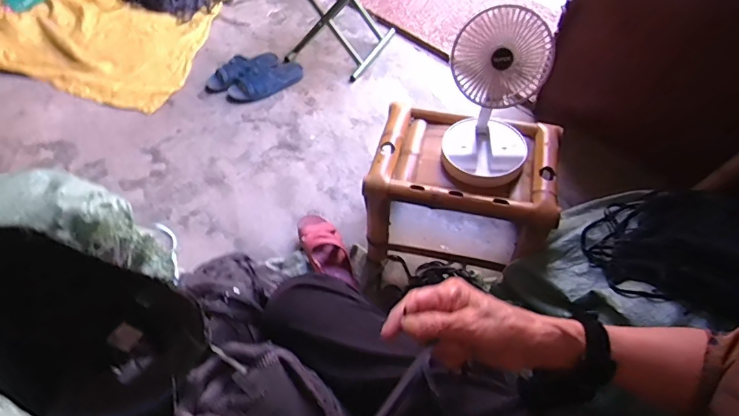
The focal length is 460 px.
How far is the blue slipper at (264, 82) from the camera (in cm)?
144.8
